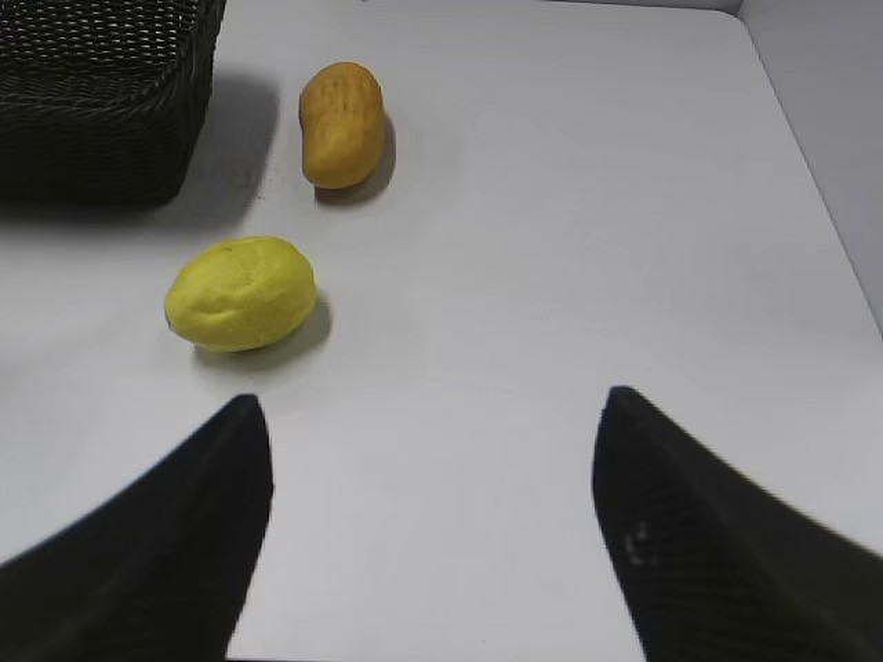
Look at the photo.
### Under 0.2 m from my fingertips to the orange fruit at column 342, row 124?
nope

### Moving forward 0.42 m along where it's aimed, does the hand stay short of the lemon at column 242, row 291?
nope

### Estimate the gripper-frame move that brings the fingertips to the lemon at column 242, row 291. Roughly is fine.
left by 0.10 m, down by 0.07 m, forward by 0.24 m

